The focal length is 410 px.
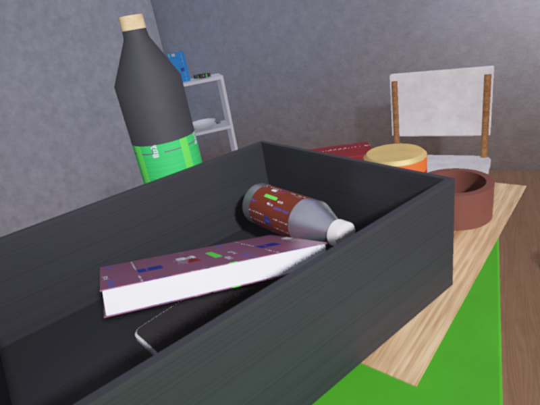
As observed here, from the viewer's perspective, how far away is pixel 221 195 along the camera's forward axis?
0.581m

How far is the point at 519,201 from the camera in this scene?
2354 millimetres

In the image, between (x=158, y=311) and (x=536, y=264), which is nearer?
(x=158, y=311)

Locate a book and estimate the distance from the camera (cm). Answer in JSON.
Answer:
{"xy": [201, 271], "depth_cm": 36.3}

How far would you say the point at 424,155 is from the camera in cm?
48.2

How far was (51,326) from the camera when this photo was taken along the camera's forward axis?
47.3cm

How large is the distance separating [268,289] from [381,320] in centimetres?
14.1

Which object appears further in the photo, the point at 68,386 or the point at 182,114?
the point at 182,114

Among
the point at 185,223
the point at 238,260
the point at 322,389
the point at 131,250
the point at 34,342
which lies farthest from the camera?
the point at 185,223

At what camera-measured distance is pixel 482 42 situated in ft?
8.243

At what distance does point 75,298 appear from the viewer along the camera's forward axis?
0.488m

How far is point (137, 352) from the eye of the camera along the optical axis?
410mm

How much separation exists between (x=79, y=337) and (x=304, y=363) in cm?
27.1

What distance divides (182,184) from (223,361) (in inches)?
12.55

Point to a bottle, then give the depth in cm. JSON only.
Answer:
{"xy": [294, 215], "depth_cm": 46.8}

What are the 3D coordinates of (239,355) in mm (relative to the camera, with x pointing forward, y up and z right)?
(265, -98, -20)

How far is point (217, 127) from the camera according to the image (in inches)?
100.46

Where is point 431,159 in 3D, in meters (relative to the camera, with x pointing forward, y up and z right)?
(1.913, 0.198, 0.749)

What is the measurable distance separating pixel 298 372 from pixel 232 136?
7.725ft
